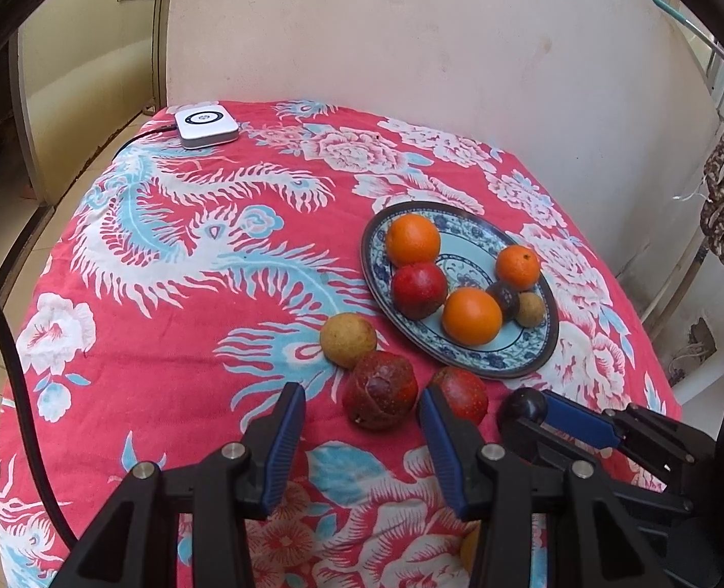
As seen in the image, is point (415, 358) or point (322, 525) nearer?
point (322, 525)

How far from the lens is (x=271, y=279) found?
0.173 meters

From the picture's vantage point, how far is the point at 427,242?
0.583 ft

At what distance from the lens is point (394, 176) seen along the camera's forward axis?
28.0 centimetres

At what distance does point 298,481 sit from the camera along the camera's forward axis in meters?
0.109

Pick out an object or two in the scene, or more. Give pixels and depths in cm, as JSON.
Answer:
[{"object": "table", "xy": [119, 381], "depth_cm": 11.2}]

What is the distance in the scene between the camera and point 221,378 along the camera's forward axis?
0.425 feet

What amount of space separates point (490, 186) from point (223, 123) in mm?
309

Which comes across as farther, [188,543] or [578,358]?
[578,358]

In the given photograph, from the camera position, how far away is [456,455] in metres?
0.075

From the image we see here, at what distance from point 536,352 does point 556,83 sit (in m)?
0.482

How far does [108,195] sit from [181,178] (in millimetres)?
67

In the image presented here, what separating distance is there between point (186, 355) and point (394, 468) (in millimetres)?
111

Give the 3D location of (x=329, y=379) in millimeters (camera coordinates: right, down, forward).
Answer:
(-15, 40, 143)

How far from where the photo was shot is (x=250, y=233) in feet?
0.624

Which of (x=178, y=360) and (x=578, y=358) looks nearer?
(x=178, y=360)

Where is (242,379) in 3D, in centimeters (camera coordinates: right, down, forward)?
(-5.5, 3.9, 13.2)

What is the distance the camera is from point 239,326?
0.487ft
